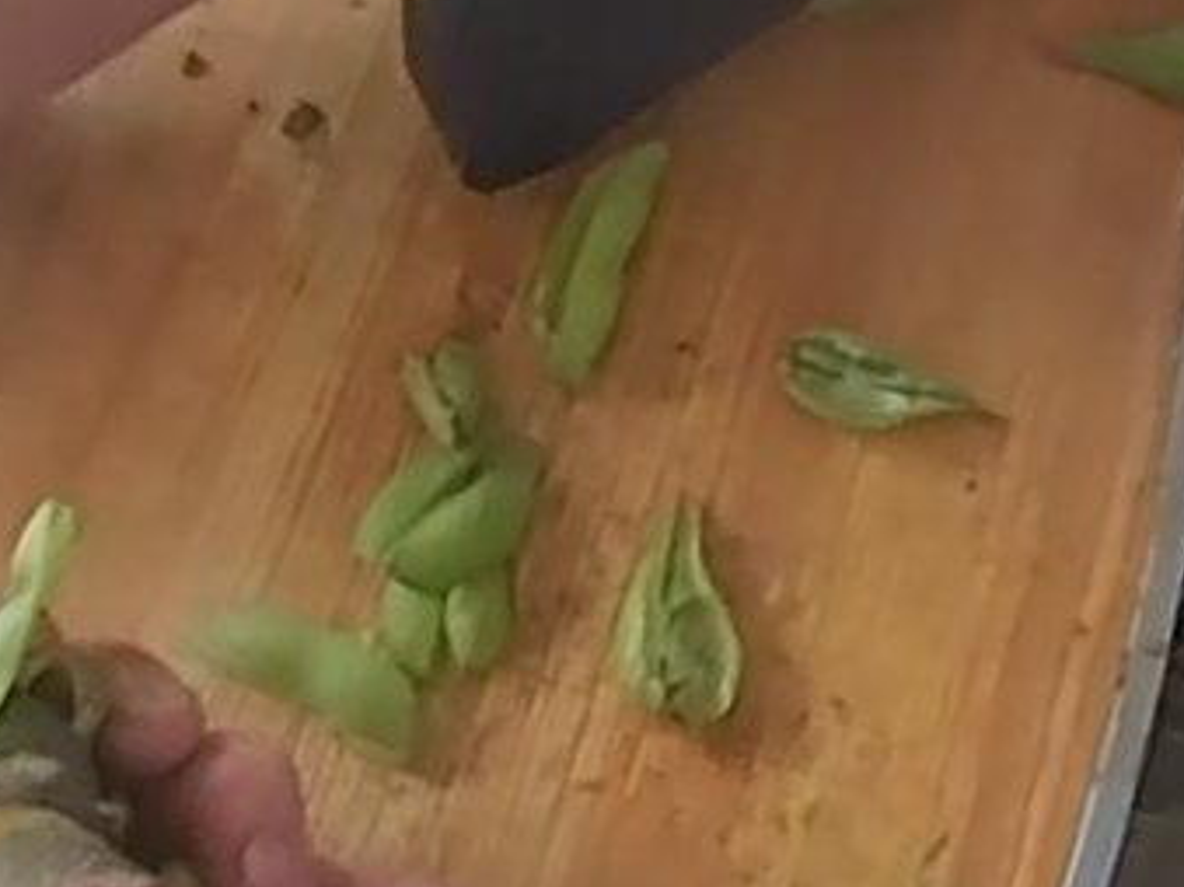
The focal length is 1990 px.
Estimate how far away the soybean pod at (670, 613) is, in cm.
30.3
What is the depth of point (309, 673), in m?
0.297
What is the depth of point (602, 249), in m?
0.321
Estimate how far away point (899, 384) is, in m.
0.309
